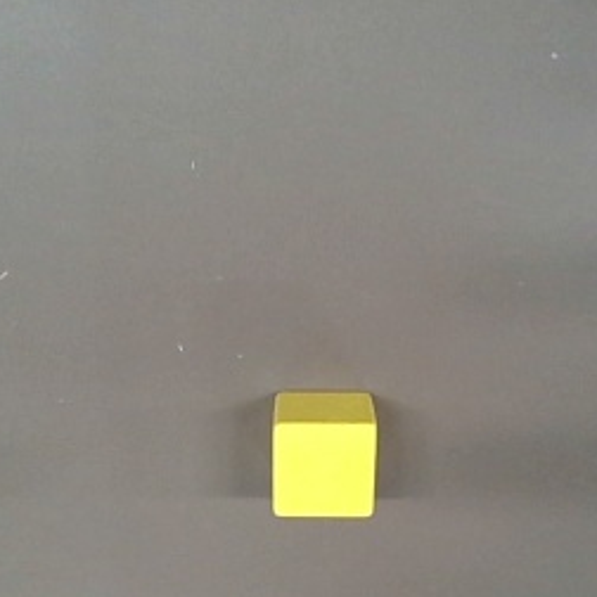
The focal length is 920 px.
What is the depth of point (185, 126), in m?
0.433
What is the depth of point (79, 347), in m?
0.474
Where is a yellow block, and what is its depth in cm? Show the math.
Position in the image: (325, 429)
Edge pixels: (273, 454), (375, 454)
Span in the image = 375 - 273 = 102 px
Actual span ≈ 4.8 cm
Distance from the camera = focal length · actual span / span in the image = 920 · 4.8 / 102 = 43.3 cm
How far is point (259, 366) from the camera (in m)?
0.475
